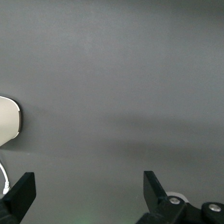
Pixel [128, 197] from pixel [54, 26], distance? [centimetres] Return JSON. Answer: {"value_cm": 57.8}
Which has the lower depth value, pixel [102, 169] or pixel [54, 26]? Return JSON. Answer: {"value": "pixel [54, 26]"}
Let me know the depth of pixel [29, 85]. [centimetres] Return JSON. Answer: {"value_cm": 54.8}
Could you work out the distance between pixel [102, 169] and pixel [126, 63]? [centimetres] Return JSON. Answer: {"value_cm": 34.1}
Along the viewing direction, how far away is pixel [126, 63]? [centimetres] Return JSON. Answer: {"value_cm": 52.3}
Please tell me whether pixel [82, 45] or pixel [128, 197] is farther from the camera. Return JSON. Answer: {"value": "pixel [128, 197]"}
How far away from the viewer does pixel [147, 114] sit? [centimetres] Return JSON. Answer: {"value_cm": 55.4}
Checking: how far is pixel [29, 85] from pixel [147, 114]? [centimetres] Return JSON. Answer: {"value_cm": 36.0}
